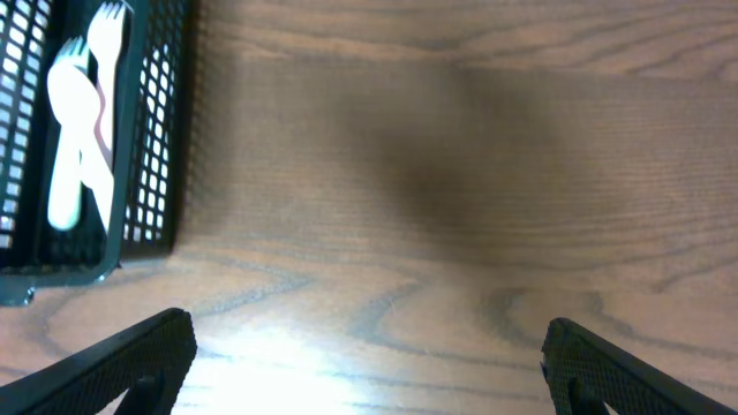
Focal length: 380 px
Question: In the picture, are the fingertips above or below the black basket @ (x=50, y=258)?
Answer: below

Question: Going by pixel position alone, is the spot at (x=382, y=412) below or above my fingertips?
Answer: below

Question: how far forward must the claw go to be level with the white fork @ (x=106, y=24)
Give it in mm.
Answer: 258 millimeters

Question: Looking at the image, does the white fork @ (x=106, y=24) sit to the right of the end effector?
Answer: no

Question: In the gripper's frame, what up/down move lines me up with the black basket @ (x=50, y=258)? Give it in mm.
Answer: 77 millimeters down

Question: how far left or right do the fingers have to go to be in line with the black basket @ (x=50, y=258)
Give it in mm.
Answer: 232 millimeters left

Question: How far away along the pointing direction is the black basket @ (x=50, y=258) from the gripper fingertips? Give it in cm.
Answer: 15.7 centimeters

